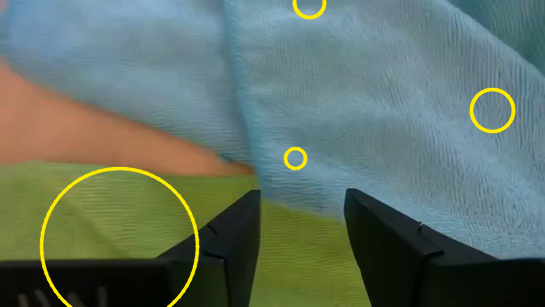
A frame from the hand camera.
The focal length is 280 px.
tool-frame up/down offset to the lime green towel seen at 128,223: Down by 18 millimetres
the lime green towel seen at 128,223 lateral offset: Left by 79 millimetres
